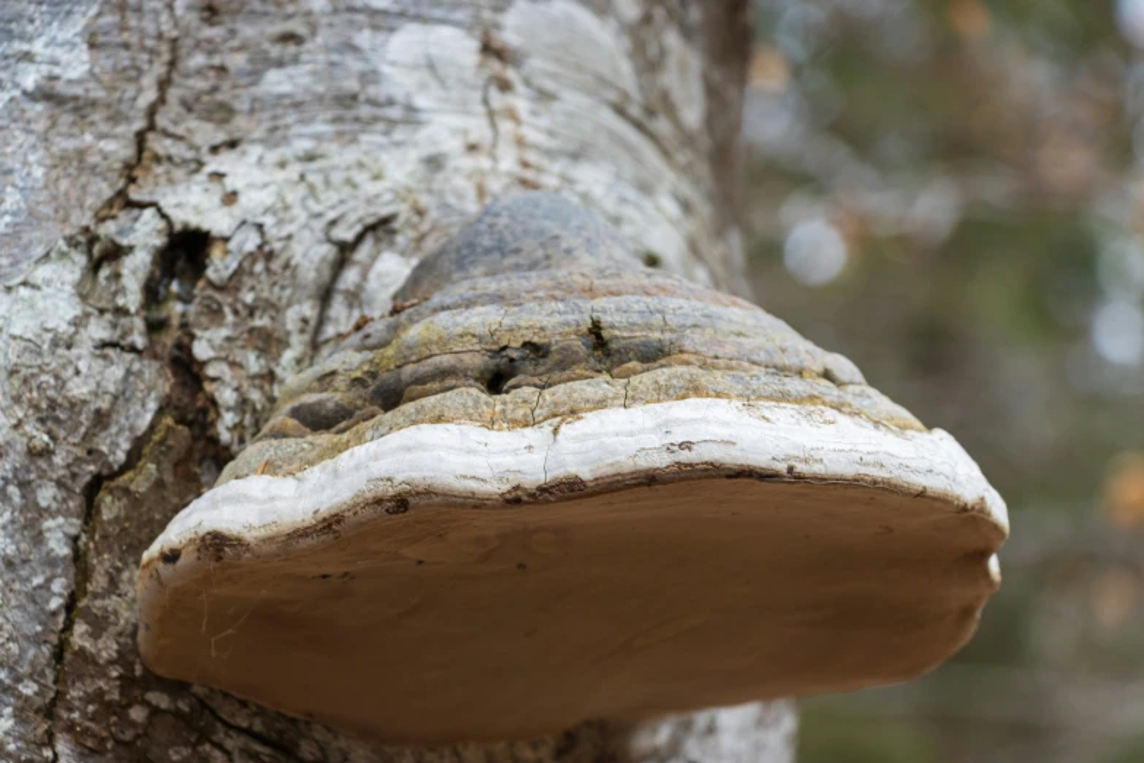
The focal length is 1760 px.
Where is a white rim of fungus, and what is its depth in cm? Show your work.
Location: (580, 458)
Edge pixels: (171, 522), (954, 440)
Span in the image = sqrt((954 - 171)^2 + (522 - 440)^2) = 787 px
Physical span: about 19.0 cm
Distance = focal length * physical span / span in the image = 1760 * 19.0 / 787 = 42.5 cm
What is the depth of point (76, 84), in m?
0.588
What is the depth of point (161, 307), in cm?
56.5
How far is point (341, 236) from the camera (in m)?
0.598
